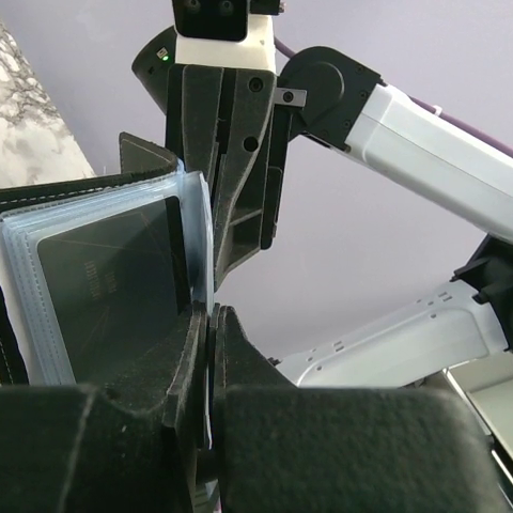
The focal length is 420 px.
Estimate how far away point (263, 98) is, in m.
0.22
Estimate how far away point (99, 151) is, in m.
0.59
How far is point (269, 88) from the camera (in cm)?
21.8
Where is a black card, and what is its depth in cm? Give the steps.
Location: (113, 269)
Endpoints: (57, 315), (186, 274)
Size in pixels = √((186 − 57)² + (315 − 274)²) = 135 px
Real size ≈ 5.1 cm
Distance from the camera = focal length × real size ÷ size in pixels = 420 × 5.1 ÷ 135 = 15.9 cm
